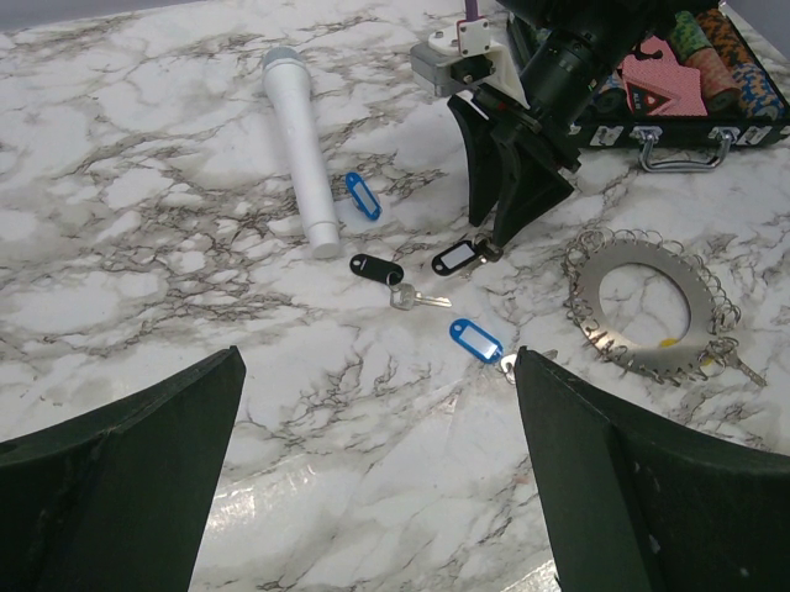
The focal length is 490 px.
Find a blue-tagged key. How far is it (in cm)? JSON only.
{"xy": [365, 200], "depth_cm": 44.1}
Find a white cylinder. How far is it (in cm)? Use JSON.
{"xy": [286, 77], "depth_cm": 46.3}
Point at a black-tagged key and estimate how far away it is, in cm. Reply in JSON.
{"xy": [365, 265], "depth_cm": 42.5}
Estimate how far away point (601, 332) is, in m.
0.42
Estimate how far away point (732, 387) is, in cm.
41.6
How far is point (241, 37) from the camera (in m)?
0.55
